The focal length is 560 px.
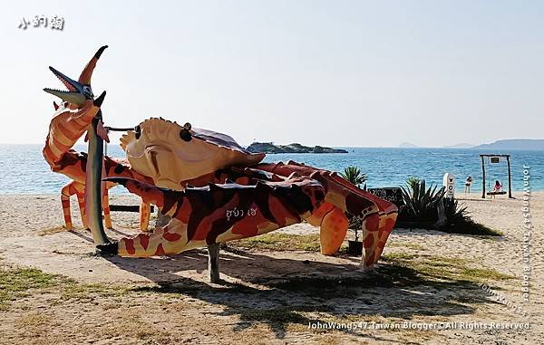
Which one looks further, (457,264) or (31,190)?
(31,190)

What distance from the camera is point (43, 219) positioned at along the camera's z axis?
59.6 feet

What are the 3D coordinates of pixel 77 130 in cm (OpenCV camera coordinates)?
(-383, -82, 1108)

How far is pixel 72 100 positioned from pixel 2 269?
11.1 ft

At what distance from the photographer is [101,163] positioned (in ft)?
36.7

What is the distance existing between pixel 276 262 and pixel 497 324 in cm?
509

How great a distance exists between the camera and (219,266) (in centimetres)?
1079

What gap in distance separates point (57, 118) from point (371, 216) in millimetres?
6498

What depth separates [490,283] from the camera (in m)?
9.59

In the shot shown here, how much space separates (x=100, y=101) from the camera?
10938 millimetres

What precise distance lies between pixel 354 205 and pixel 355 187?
622 millimetres

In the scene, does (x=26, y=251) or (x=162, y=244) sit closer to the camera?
(x=162, y=244)

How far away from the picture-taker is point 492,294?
879cm

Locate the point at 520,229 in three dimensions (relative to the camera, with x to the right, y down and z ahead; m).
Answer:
(7.48, 1.72, 16.92)

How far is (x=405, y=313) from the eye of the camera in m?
7.54

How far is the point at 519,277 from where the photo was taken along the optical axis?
33.3 feet

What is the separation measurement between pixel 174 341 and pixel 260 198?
2.56 meters

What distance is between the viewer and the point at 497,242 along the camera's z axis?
14.4m

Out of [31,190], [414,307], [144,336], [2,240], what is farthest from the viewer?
[31,190]

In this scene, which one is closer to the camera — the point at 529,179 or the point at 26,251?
the point at 529,179

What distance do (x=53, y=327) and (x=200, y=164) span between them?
3.86 meters

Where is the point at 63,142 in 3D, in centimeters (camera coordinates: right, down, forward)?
(-423, -61, 1139)

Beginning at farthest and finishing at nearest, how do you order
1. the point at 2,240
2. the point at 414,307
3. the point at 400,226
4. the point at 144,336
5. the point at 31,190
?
the point at 31,190, the point at 400,226, the point at 2,240, the point at 414,307, the point at 144,336
